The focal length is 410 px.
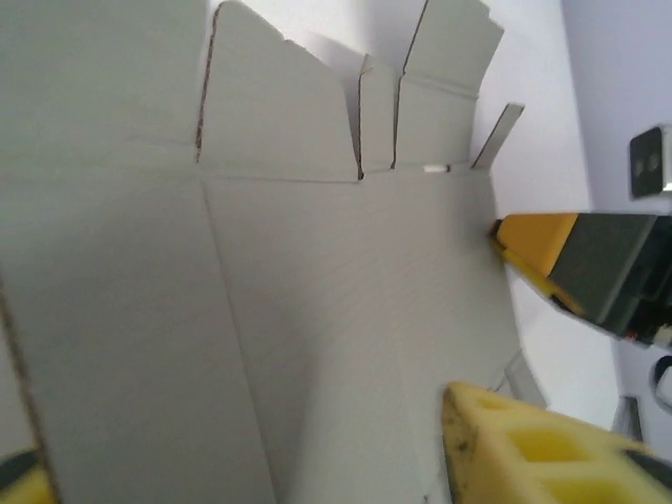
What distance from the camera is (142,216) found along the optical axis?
0.112 meters

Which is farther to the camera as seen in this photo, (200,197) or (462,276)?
(462,276)

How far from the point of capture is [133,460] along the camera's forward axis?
100 millimetres

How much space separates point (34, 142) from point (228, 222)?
0.056m

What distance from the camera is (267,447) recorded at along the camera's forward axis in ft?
0.431

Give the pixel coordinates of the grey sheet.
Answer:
(294, 294)

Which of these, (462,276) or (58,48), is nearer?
(58,48)

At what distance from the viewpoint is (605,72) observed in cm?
60.2

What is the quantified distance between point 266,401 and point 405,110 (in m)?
0.162

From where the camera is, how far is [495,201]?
0.307 meters

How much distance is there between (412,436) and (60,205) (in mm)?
173

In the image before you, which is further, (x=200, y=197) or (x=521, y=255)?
(x=521, y=255)

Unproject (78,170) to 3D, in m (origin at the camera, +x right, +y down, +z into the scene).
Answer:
(-0.063, -0.020, 0.100)

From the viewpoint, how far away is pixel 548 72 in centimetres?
47.6

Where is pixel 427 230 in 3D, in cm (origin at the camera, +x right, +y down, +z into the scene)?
(5.3, -1.2, 23.0)

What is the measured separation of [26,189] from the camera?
91mm

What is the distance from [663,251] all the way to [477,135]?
5.24 inches

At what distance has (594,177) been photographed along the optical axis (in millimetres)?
628
